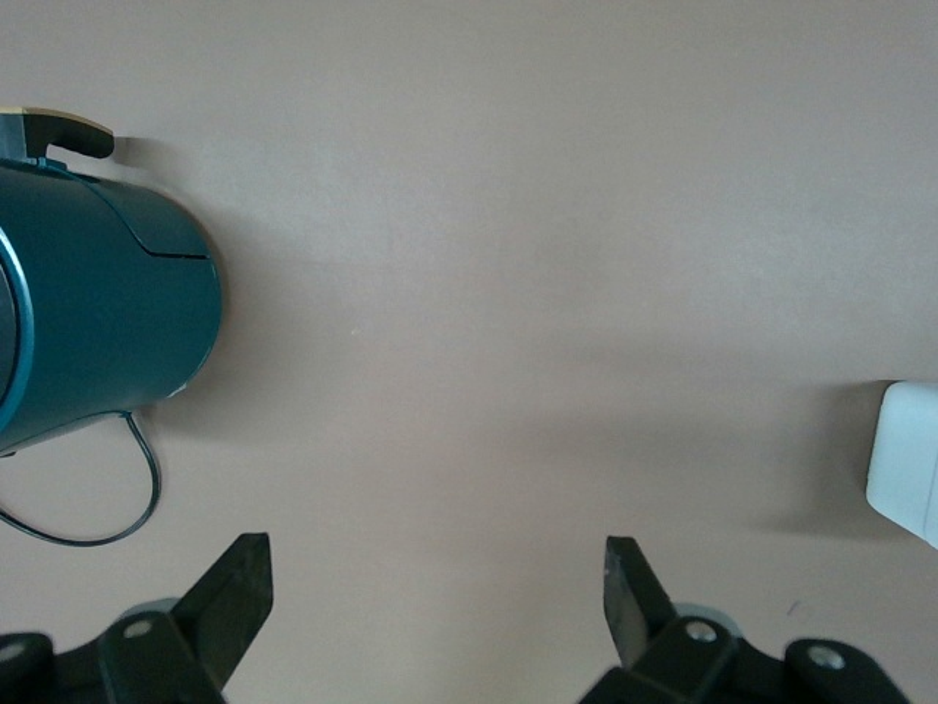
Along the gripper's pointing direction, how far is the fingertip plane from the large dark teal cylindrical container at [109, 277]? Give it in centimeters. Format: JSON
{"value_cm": 25.9}
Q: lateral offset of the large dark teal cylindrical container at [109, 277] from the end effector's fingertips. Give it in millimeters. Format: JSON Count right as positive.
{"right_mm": -258}
